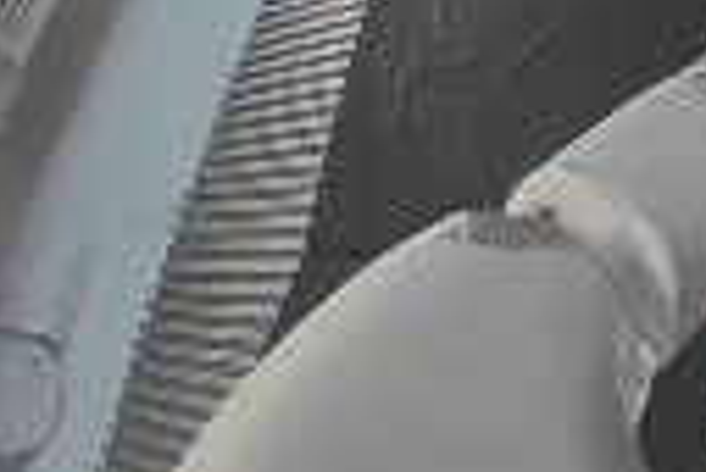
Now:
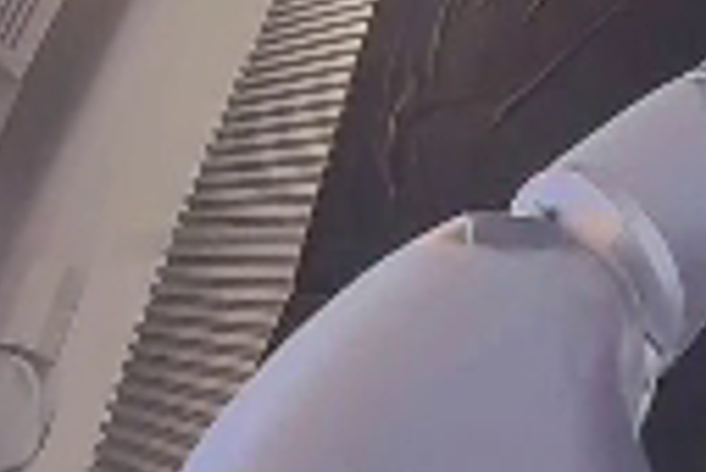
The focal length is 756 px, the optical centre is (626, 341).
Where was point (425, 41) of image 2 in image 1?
[428, 6]
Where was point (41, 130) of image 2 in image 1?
[46, 116]
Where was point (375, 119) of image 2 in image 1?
[379, 87]
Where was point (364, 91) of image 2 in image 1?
[368, 59]
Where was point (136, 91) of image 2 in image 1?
[139, 72]
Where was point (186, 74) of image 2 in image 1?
[189, 52]
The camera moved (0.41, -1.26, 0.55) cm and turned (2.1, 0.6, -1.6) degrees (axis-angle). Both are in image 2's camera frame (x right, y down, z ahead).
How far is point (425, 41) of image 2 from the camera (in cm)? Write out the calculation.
Same point in image 1: (428, 6)
Lens distortion: too large to triangulate
Depth ≈ 125.6 cm
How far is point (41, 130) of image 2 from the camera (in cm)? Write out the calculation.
Same point in image 1: (46, 116)
Lens distortion: too large to triangulate
Depth ≈ 171.6 cm
